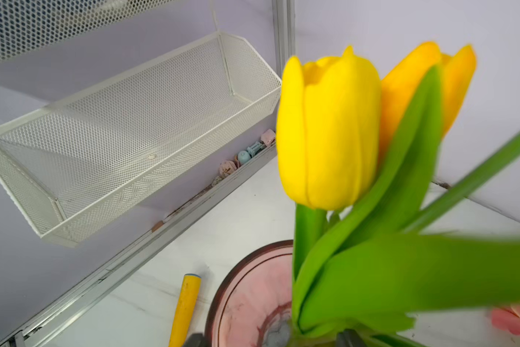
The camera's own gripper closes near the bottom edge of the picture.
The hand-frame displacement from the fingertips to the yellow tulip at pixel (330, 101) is 1 cm to the right, 8 cm up and 1 cm forward.
